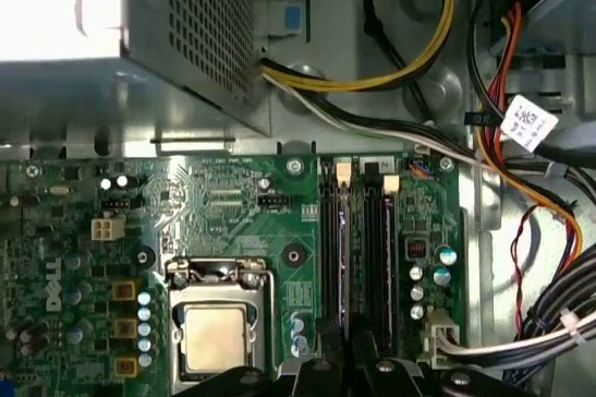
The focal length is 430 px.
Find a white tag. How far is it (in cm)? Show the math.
Location: (527, 123)
Edges: (507, 110), (545, 136)
Apparent size = sqrt((545 - 507)^2 + (136 - 110)^2) = 46 px
Physical size ≈ 1.3 cm
Distance = focal length * physical size / apparent size = 430 * 1.3 / 46 = 12.2 cm
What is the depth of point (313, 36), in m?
0.223
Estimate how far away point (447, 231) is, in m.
0.206
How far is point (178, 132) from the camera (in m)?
0.192
